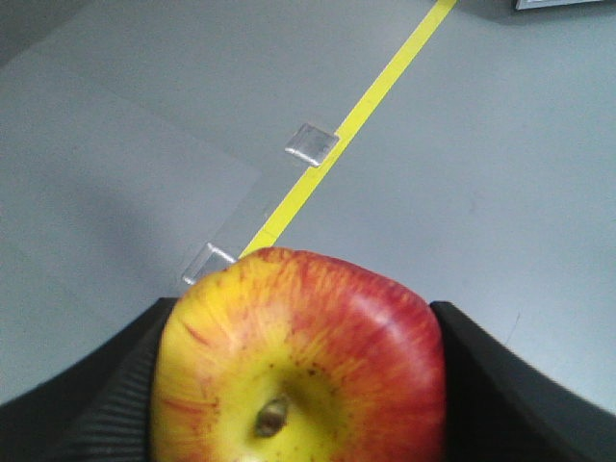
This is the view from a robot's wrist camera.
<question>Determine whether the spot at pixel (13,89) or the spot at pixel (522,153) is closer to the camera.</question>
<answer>spot at pixel (522,153)</answer>
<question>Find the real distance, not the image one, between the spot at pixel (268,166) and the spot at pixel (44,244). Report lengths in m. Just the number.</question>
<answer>0.65</answer>
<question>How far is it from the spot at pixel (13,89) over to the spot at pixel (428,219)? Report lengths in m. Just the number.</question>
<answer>1.45</answer>
